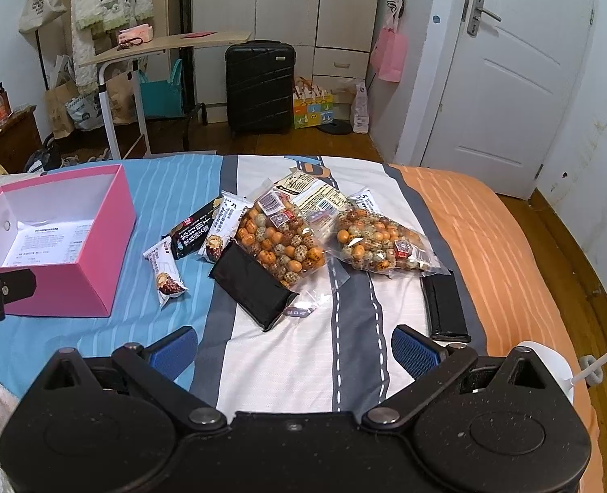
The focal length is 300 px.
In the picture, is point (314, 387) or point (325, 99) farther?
point (325, 99)

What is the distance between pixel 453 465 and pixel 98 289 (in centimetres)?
37.9

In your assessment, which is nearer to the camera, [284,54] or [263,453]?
[263,453]

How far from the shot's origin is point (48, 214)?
402 mm

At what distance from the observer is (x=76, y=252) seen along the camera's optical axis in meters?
0.39

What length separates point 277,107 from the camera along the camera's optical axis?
5.022ft

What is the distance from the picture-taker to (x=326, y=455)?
4.5 centimetres

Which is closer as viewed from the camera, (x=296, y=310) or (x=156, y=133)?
(x=296, y=310)

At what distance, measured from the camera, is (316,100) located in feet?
5.41

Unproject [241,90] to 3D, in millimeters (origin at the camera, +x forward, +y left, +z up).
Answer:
(1417, 316, 821)

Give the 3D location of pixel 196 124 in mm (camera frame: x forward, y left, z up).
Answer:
(1688, 659, 765)

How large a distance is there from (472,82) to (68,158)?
208.9 centimetres

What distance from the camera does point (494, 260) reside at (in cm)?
43.5

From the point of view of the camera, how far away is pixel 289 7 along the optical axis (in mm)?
1283

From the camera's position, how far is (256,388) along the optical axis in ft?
0.93

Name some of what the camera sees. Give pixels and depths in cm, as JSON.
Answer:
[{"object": "white door", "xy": [512, 89], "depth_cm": 104.4}, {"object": "black strip", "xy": [445, 304], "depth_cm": 35.8}, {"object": "white bar", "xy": [165, 271], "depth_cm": 35.5}, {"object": "striped cover", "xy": [492, 231], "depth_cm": 49.0}, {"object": "flat black pack", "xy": [252, 287], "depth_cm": 35.2}, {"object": "black bar", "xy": [193, 233], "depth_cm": 41.1}]

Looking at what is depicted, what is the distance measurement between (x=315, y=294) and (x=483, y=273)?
0.888ft

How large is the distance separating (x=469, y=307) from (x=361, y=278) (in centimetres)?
16.2
